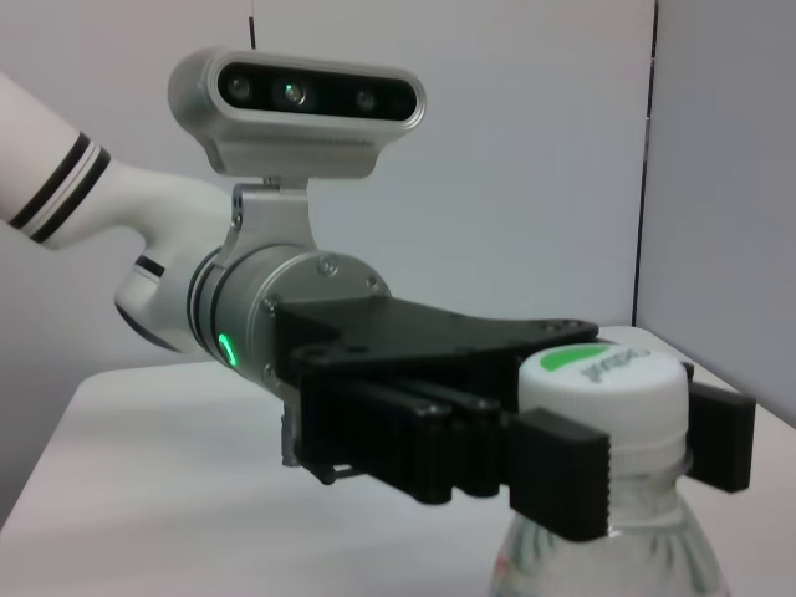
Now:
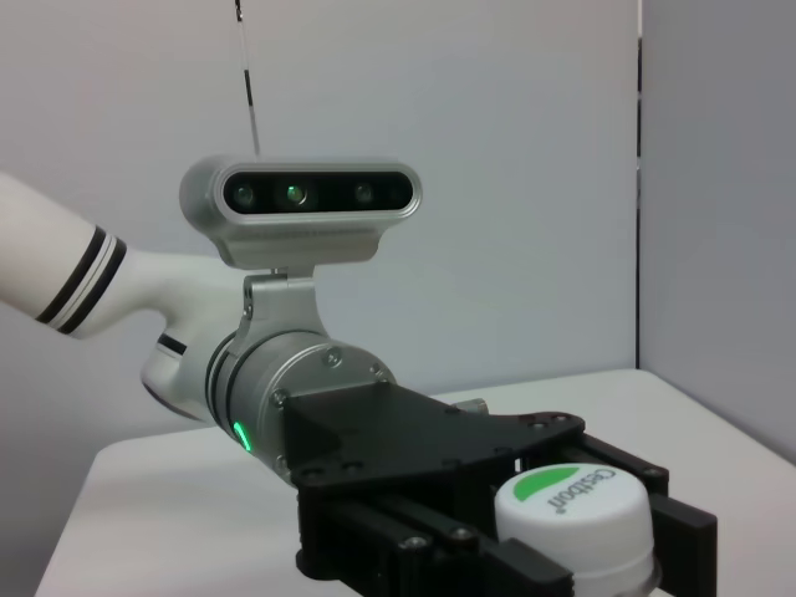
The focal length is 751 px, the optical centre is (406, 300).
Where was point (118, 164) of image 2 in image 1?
[107, 83]
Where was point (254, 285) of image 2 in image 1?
[244, 194]
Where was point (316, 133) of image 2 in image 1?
hidden
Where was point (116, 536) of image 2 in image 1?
[93, 465]
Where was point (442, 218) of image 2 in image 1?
[442, 160]
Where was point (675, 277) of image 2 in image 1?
[678, 233]
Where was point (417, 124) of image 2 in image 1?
[422, 59]
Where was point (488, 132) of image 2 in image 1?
[495, 71]
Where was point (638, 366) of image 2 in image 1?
[634, 323]
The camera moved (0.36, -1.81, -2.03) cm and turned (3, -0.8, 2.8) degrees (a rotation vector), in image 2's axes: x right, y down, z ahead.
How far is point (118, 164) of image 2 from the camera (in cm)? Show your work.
Match in image 1: (107, 83)
Lens distortion: small
With the camera's turn undone = (107, 83) rotated by (-3, 0.8, -2.8) degrees = (114, 140)
Parallax in y = 140 - 164 = -24 px
Pixels from centre = 140 - 300 = -160 px
Depth = (focal length * move down - pixels from centre * move ahead) / parallax = (751 * (-1.81) - (-160) * (-2.03)) / (-24) = (-1359.31 - 324.8) / (-24) = -1684.11 / (-24) = 70.2 cm
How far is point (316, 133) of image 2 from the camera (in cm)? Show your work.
Match in image 1: hidden, so can't triangulate
Depth ≈ 73.5 cm
